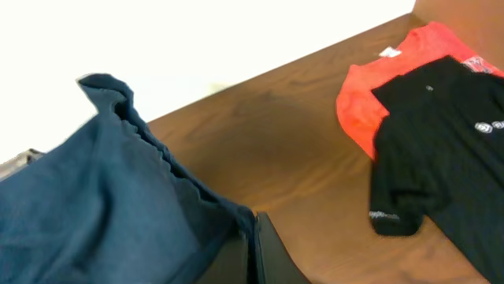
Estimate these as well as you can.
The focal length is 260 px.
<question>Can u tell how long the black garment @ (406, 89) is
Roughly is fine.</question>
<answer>around 197 millimeters</answer>
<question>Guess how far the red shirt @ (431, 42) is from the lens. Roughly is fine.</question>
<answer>It's about 606 millimeters away.</answer>
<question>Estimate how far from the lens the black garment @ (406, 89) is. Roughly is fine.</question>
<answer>I'd say 560 millimeters.</answer>
